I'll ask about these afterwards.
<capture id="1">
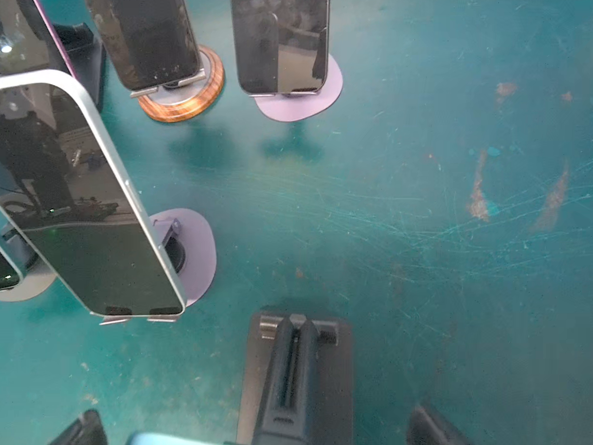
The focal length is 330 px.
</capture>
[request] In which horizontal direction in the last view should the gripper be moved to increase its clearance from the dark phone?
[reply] right
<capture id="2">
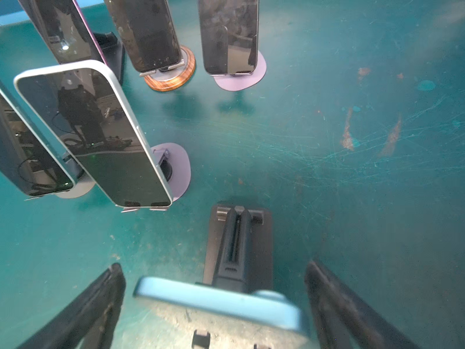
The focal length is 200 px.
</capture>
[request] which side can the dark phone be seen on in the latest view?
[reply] left
